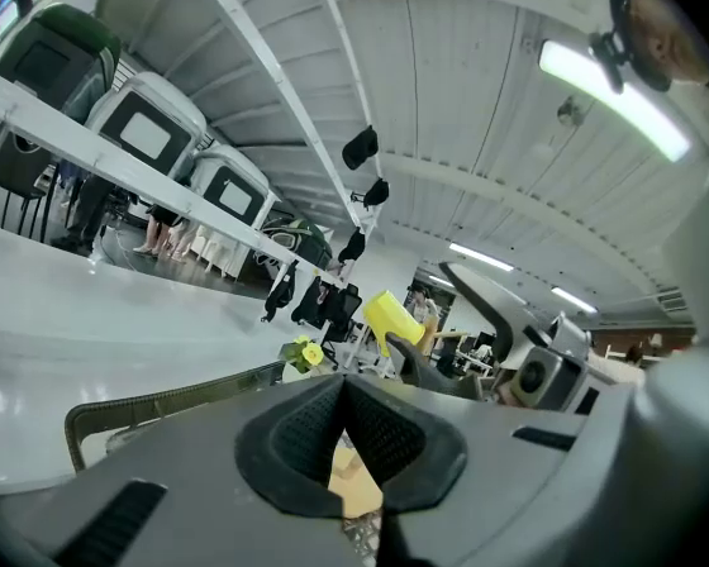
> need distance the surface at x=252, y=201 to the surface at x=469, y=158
around 235.6 cm
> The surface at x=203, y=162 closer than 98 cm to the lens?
yes
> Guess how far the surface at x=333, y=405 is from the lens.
around 9.3 cm
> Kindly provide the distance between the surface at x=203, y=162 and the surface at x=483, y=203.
around 307.0 cm
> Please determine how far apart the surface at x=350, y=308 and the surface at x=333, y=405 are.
around 261.3 cm
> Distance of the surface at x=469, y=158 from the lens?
around 180.4 cm
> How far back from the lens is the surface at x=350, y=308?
around 269.0 cm
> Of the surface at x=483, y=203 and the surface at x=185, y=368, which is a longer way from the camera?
the surface at x=483, y=203
